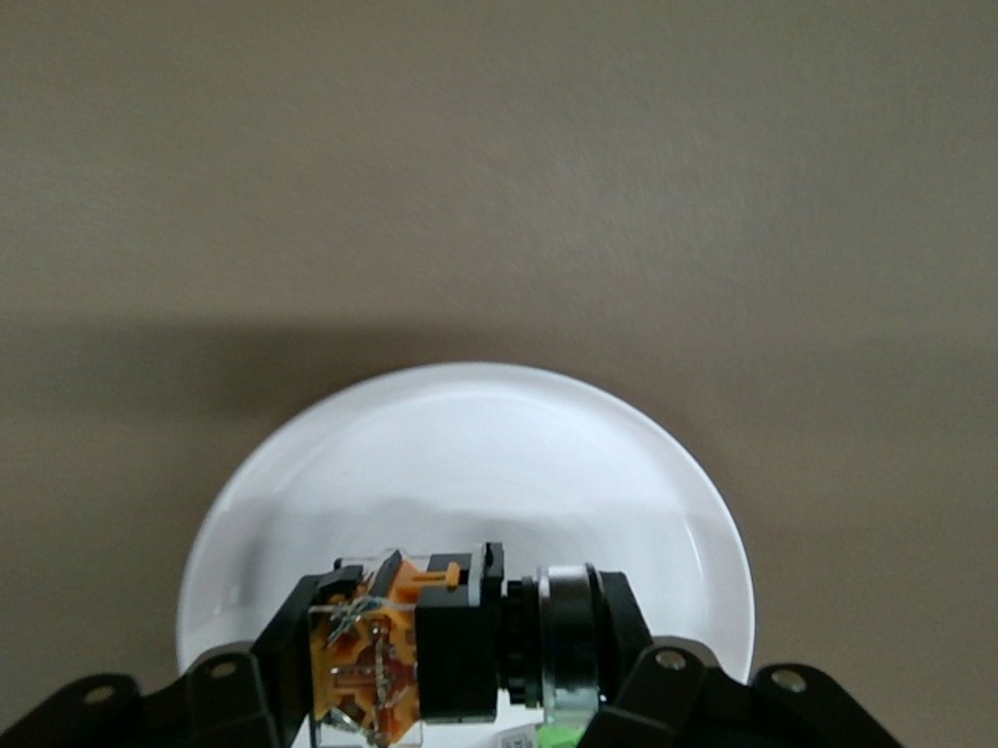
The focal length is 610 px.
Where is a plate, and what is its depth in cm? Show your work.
Location: (468, 452)
Opposite edges: (208, 515), (733, 522)
Span in the image = sqrt((733 - 208)**2 + (522 - 515)**2) = 525 px
Actual span ~ 16.5 cm
Distance from the camera = focal length * actual span / span in the image = 610 * 16.5 / 525 = 19.2 cm
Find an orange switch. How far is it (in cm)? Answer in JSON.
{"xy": [452, 639], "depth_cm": 12.5}
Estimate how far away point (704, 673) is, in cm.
10.8
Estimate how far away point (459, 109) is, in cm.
18.7
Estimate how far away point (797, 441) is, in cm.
21.0
